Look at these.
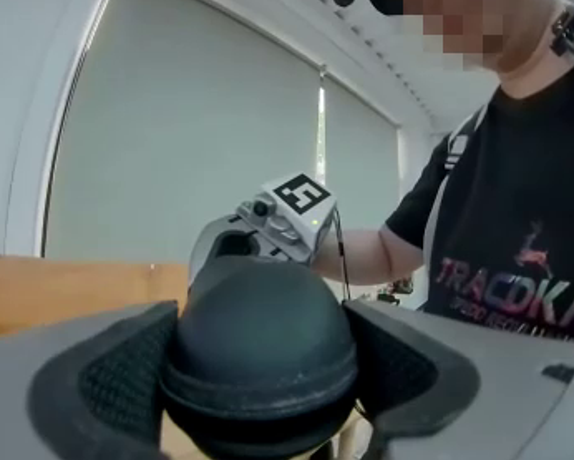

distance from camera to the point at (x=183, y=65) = 1.06m
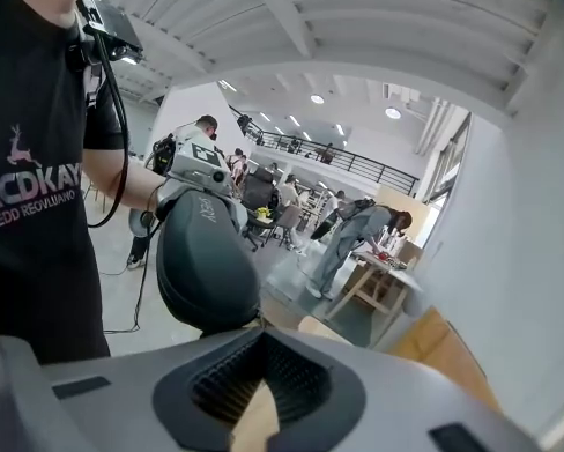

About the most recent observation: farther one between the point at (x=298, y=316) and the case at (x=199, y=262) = the point at (x=298, y=316)
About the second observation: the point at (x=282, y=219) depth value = 2.80m
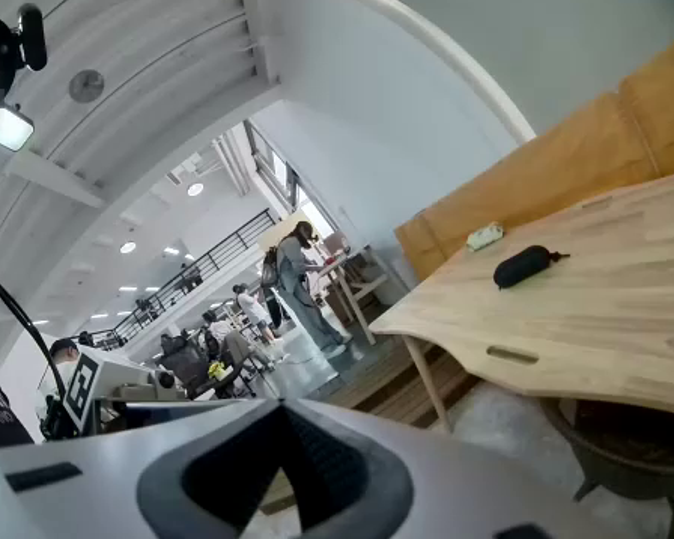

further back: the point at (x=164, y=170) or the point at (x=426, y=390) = the point at (x=164, y=170)
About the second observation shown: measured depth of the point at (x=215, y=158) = 0.28m
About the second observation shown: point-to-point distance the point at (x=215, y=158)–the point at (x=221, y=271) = 0.23m
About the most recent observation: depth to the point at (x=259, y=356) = 2.93m
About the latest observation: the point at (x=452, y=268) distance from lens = 1.03m
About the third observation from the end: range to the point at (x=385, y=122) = 2.80m
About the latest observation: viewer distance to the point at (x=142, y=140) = 1.36m
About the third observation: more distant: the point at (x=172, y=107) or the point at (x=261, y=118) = the point at (x=261, y=118)
